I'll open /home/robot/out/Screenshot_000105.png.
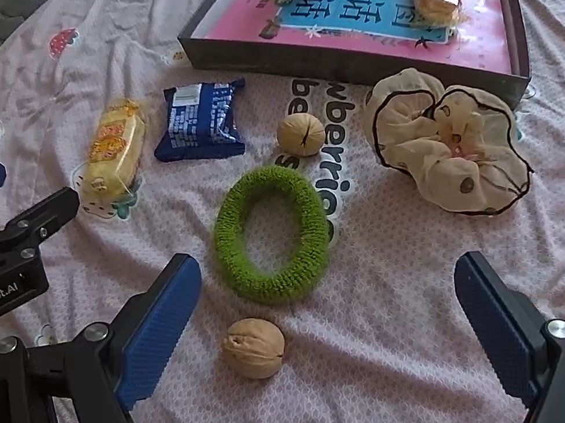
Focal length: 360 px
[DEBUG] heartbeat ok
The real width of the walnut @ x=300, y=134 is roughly 33 mm.
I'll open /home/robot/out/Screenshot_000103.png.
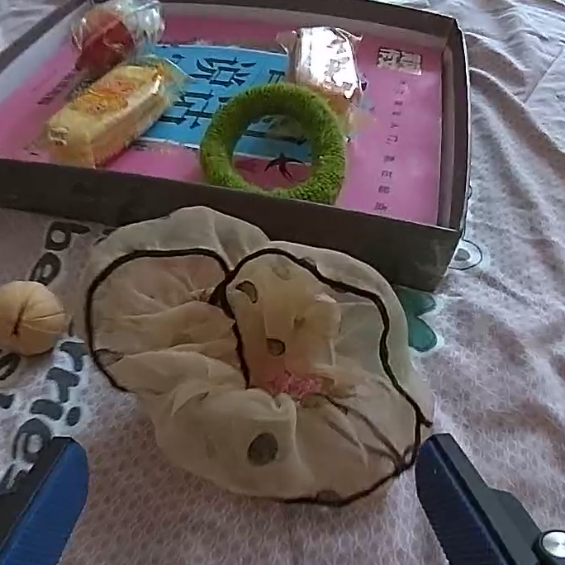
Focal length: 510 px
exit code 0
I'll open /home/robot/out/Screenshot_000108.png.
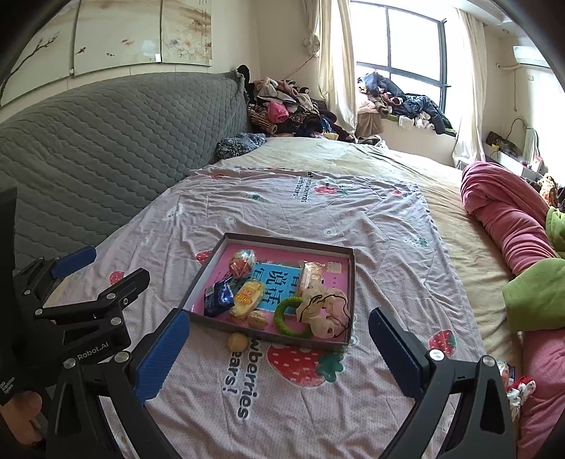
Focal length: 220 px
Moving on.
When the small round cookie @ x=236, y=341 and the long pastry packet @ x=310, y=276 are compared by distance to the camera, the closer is the small round cookie.
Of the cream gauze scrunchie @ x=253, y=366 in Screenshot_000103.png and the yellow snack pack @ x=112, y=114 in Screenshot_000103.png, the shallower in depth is the cream gauze scrunchie.
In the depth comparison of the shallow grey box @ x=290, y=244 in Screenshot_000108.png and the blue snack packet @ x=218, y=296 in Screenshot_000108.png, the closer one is the blue snack packet.
